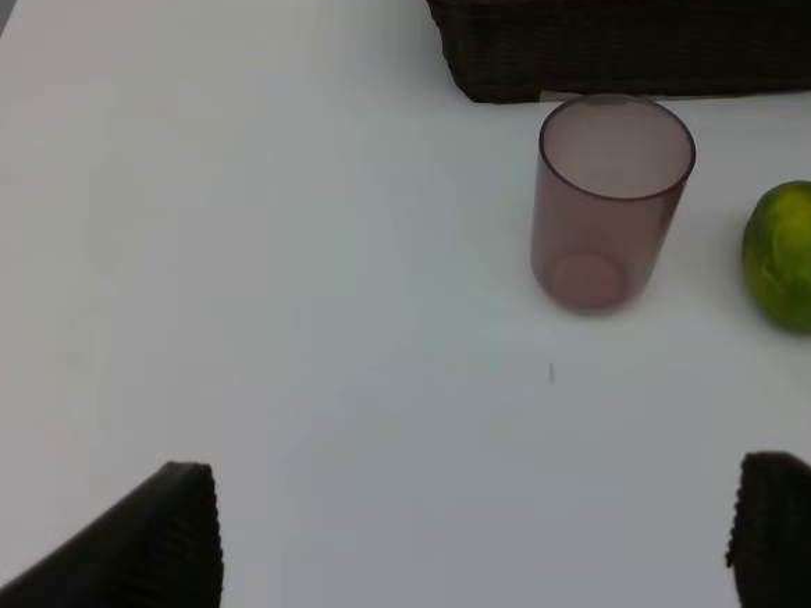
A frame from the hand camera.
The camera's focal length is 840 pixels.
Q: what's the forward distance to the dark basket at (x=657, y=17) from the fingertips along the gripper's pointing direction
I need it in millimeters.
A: 384 millimeters
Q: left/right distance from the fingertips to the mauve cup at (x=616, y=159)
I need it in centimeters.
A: 7.5 centimeters right
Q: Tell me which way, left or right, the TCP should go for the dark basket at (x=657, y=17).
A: Right
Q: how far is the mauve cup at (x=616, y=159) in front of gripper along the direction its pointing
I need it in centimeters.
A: 28.2 centimeters
